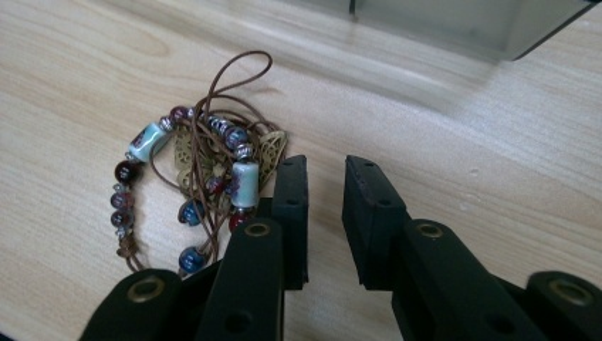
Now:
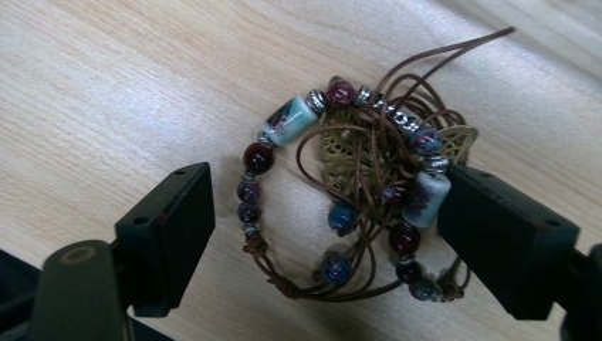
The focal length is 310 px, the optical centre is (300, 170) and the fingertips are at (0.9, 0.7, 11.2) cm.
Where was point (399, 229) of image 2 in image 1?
[235, 215]
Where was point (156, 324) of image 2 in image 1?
out of view
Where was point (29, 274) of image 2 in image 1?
out of view
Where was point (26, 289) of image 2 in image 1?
out of view
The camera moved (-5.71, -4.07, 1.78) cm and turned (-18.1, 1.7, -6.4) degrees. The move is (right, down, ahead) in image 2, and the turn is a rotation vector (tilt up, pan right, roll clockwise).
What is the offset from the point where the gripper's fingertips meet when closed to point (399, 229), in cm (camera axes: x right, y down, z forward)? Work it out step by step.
Match in image 1: (235, 215)
Lens distortion: small
Corrected for the turn = (235, 215) rotated by (18.1, -1.7, 6.4) degrees = (226, 108)
Parallax in x = 226 - 399 = -173 px
Pixels from centre = 226 - 300 = -74 px
Depth = (focal length * move right - pixels from centre * move ahead) / parallax = (310 * (-5.71) - (-74) * 1.78) / (-173) = (-1770.1 - (-131.72)) / (-173) = -1638.38 / (-173) = 9.5 cm
Right of the camera = (x - centre x) * depth / focal length = (399 - 300) * 9.5 / 310 = 3.0 cm
Down from the camera = (y - centre y) * depth / focal length = (229 - 170) * 9.5 / 310 = 1.8 cm
Offset = (right, down, depth) - fingertips = (3.0, 1.8, 9.5) - (0.9, 0.7, 11.2) = (2.1, 1.1, -1.7) cm
Between the fingers? maybe
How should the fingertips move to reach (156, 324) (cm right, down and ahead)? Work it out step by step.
Match in image 1: out of view, so can't triangulate
Depth by eye ≈ 11.8 cm
Right of the camera = (x - centre x) * depth / focal length = (156 - 300) * 11.8 / 310 = -5.5 cm
Down from the camera = (y - centre y) * depth / focal length = (324 - 170) * 11.8 / 310 = 5.9 cm
Offset = (right, down, depth) - fingertips = (-5.5, 5.9, 11.8) - (0.9, 0.7, 11.2) = (-6.4, 5.2, 0.6) cm
Between the fingers? no
